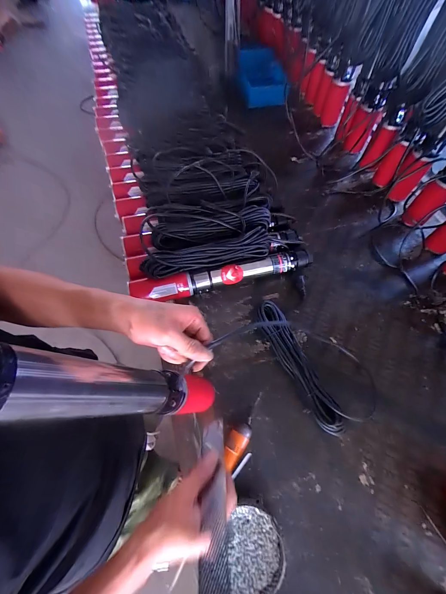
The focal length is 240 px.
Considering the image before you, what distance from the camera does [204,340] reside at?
33.3cm

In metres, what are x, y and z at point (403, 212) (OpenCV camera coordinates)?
(0.643, -0.300, 0.862)

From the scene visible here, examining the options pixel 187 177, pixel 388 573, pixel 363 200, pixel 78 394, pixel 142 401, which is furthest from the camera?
pixel 363 200

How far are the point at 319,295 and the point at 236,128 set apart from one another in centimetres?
72.3

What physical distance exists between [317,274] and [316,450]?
1.536ft

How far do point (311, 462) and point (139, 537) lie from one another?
1.289ft

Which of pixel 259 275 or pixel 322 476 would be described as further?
pixel 259 275

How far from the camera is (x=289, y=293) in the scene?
710mm

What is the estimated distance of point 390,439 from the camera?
55.5 cm

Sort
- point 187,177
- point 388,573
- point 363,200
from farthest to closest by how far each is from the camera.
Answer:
point 363,200
point 187,177
point 388,573

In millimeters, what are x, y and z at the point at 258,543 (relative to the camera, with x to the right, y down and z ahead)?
(66, 467, 459)

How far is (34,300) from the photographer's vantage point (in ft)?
1.113

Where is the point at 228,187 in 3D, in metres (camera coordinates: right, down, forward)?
(0.019, -0.357, 0.787)

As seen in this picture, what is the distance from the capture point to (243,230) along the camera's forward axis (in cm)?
69.7

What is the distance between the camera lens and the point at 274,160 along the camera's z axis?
106.5cm

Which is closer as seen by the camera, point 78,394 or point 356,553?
point 78,394

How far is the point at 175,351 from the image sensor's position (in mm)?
318

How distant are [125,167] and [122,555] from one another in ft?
3.184

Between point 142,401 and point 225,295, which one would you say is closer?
point 142,401

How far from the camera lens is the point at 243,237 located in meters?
0.667

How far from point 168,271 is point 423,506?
0.765 metres

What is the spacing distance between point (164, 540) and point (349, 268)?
771 millimetres

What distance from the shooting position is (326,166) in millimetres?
1001
